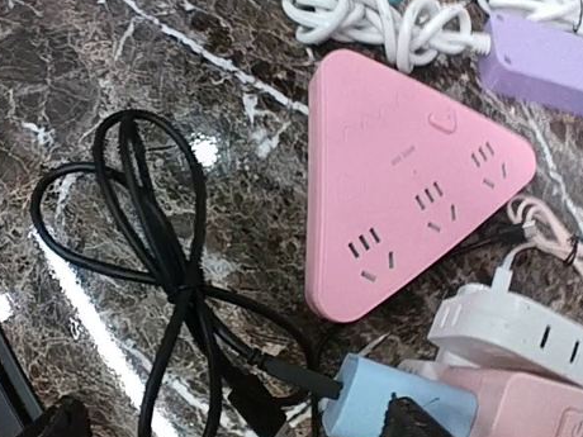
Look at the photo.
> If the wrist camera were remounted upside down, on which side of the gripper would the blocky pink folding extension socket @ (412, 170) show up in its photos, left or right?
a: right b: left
b
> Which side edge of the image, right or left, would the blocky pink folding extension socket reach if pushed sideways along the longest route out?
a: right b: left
b
